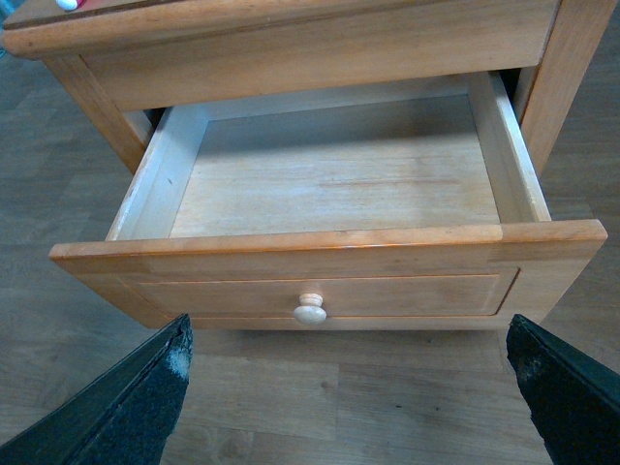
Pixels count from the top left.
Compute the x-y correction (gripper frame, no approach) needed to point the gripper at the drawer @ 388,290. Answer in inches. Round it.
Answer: 2 inches right / 4 inches down
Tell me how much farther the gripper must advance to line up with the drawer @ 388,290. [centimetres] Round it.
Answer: 14 centimetres
